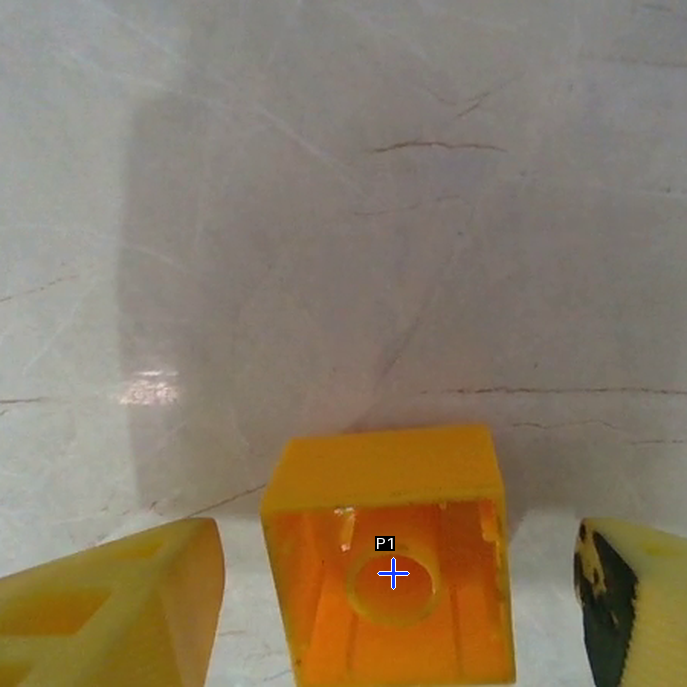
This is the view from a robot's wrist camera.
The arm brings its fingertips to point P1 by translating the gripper 0.1 cm to the left, 0.3 cm down and 0.2 cm back.
